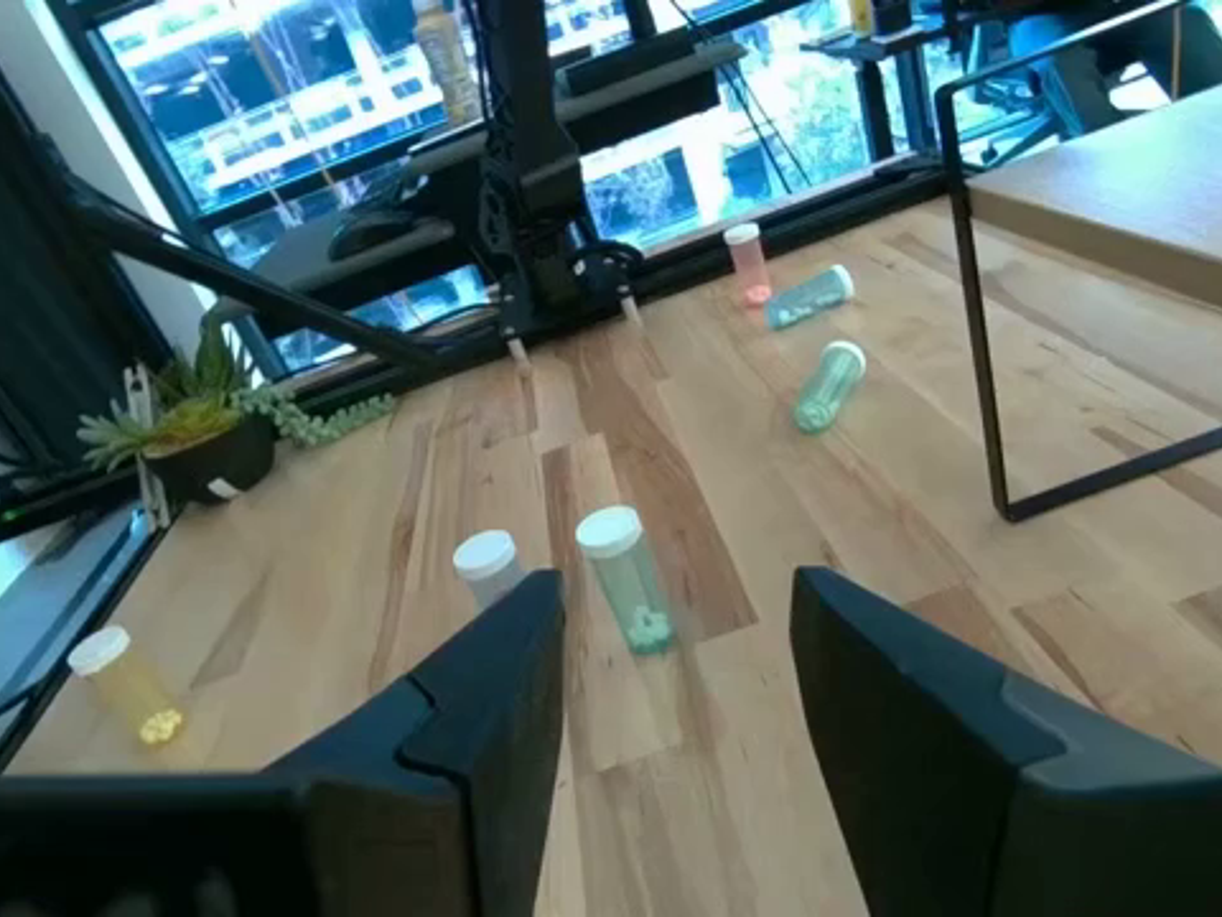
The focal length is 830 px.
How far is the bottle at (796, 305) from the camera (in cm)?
60.0
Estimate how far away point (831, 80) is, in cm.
319.4
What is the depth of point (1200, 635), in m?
0.274
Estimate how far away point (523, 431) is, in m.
0.594
